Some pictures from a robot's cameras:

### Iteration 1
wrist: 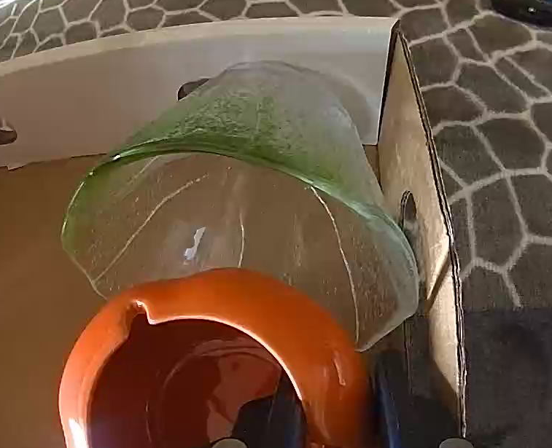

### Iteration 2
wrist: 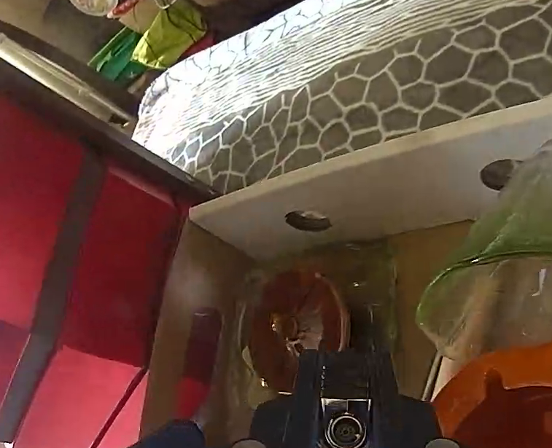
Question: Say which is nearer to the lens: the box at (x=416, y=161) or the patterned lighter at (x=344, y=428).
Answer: The patterned lighter

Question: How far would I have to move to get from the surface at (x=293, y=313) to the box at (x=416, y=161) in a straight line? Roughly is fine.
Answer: 9 cm

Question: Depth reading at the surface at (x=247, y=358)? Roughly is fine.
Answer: 25 cm

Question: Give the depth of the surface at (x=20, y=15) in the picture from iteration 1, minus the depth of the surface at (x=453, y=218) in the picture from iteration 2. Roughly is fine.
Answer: 7 cm

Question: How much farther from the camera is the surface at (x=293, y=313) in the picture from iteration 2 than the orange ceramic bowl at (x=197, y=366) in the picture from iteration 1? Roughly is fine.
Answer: 8 cm

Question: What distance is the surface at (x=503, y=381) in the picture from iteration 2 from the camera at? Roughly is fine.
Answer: 11 cm

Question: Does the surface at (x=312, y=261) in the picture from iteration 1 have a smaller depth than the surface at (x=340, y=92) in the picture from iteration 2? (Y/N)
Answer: Y

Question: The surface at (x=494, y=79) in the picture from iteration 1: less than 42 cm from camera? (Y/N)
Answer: Y

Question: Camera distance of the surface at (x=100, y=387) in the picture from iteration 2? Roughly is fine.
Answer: 25 cm

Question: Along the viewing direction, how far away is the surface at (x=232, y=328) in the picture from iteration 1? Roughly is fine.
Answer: 11 cm

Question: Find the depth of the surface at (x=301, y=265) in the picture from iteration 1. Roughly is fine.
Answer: 17 cm

